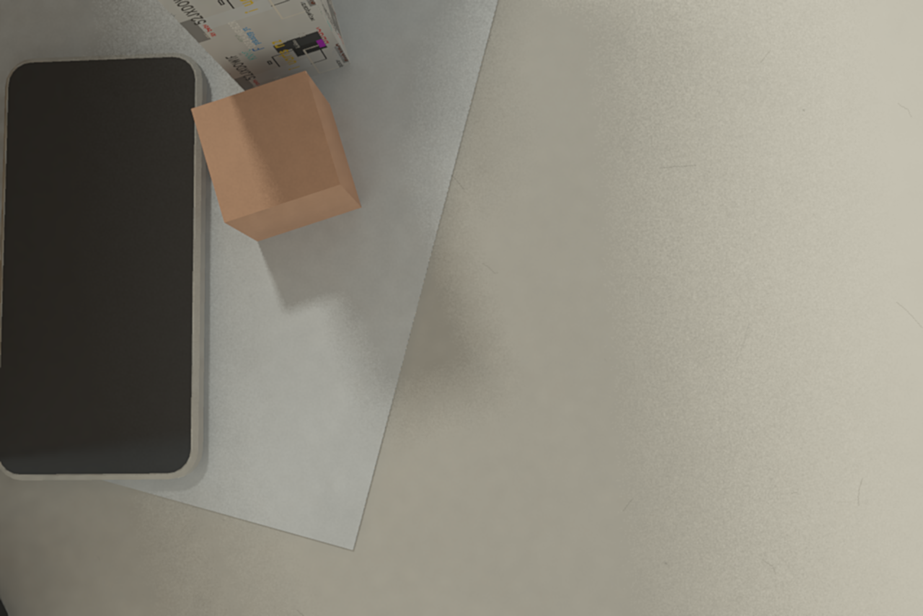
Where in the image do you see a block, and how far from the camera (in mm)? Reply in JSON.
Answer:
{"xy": [275, 157], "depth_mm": 334}

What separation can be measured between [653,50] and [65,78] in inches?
8.06

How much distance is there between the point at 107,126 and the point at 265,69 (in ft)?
0.20

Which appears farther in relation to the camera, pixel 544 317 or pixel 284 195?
pixel 544 317

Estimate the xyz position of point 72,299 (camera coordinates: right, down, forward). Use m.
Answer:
(-0.133, -0.003, 0.366)

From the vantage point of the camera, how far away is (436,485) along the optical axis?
35.9cm

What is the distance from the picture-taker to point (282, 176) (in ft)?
1.09

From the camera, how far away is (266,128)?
1.098 feet

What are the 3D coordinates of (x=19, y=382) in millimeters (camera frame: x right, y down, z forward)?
(-151, 25, 365)

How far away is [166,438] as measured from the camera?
0.36m

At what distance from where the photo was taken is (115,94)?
37.1 cm

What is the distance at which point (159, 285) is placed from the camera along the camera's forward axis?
0.36 meters

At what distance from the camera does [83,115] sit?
0.37m

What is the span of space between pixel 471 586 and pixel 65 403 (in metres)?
0.15

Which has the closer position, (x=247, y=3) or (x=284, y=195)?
(x=247, y=3)

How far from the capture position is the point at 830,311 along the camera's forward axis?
354mm

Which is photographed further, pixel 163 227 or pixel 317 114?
pixel 163 227

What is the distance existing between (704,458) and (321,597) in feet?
0.45
